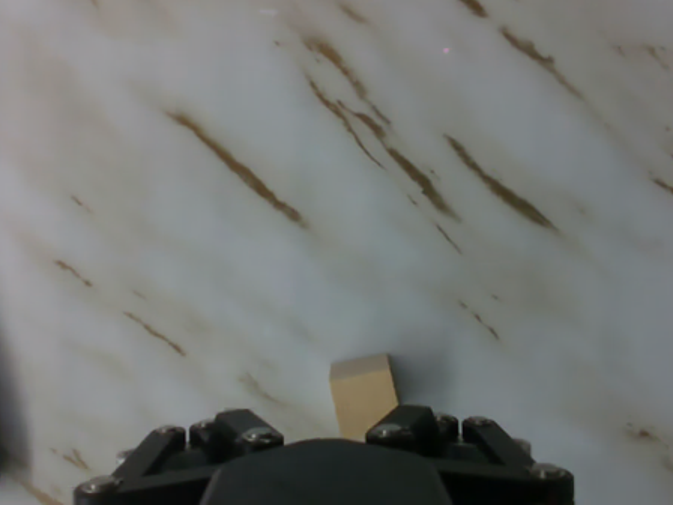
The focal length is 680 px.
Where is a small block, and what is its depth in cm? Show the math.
Pixel: (359, 376)
Endpoints: (335, 404), (396, 391)
Span in the image = √((396 - 335)² + (404 - 391)²) = 62 px
Physical span ≈ 2.9 cm
Depth = focal length × physical span / span in the image = 680 × 2.9 / 62 = 31.8 cm
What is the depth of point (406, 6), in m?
0.34
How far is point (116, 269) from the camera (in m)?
0.35
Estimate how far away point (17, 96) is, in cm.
34.4
